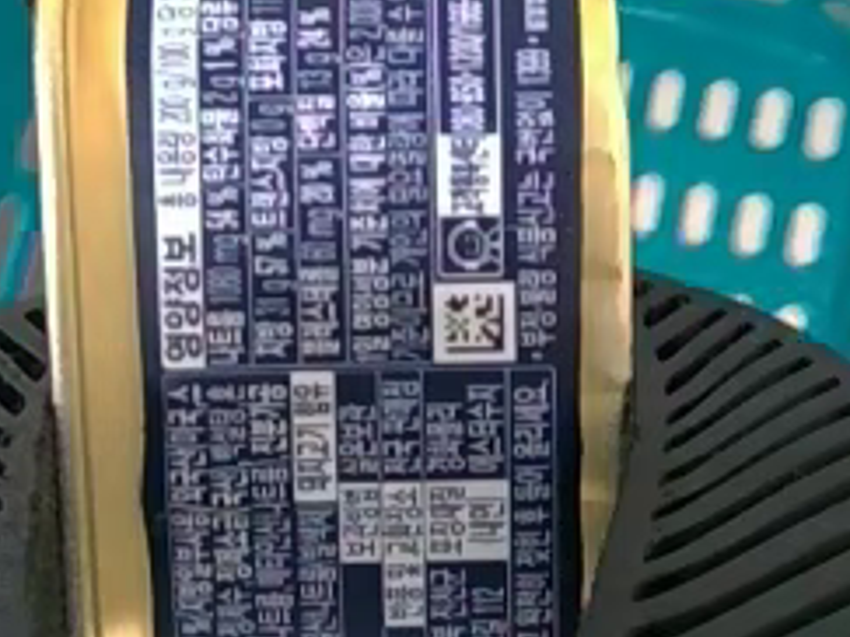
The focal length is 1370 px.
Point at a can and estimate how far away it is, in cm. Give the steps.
Location: (341, 236)
Edges: (58, 415), (627, 381)
Size in the image = sqrt((627 - 58)^2 + (415 - 381)^2) = 570 px
Actual size ≈ 4.6 cm
Depth = focal length * actual size / size in the image = 1370 * 4.6 / 570 = 11.1 cm
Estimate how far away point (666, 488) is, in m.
0.100
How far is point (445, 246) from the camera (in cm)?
11.1
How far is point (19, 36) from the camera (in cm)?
33.5
